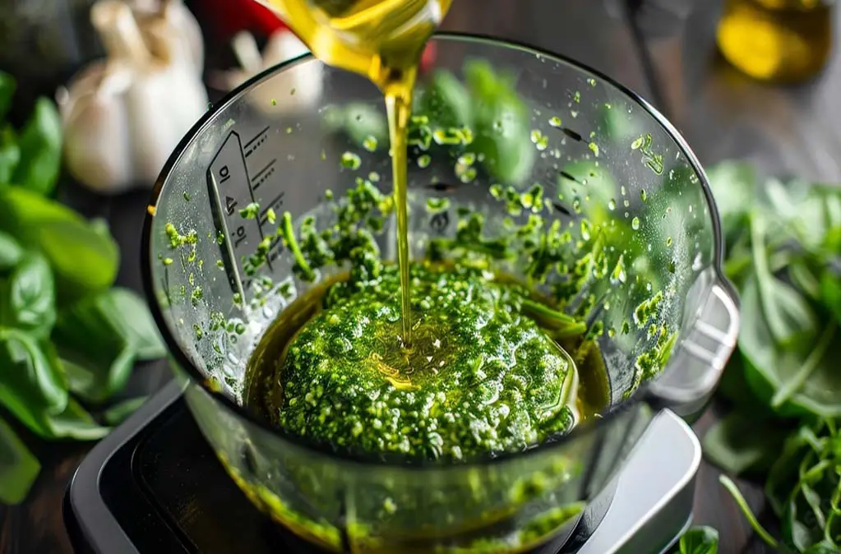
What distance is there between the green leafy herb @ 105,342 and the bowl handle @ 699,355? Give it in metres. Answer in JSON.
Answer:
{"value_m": 0.233}
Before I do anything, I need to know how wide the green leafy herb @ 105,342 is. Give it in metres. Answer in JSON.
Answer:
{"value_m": 0.037}
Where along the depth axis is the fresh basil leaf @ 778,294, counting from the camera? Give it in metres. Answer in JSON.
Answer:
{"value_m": 0.538}
